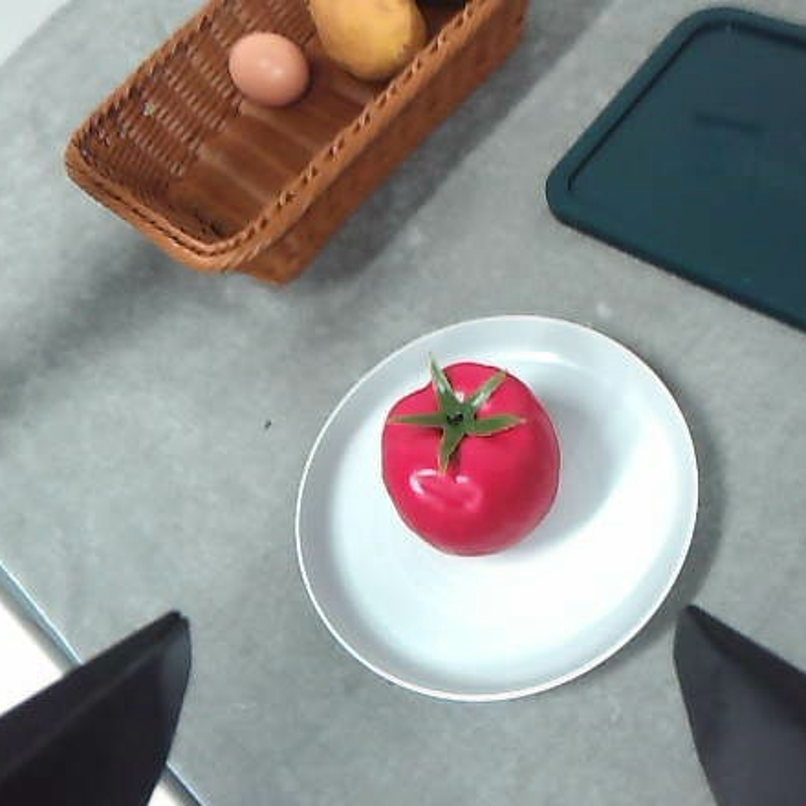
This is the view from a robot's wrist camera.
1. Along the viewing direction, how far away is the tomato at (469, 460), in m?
Roughly 0.333 m from the viewpoint.
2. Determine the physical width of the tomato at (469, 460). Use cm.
About 7.5 cm across.
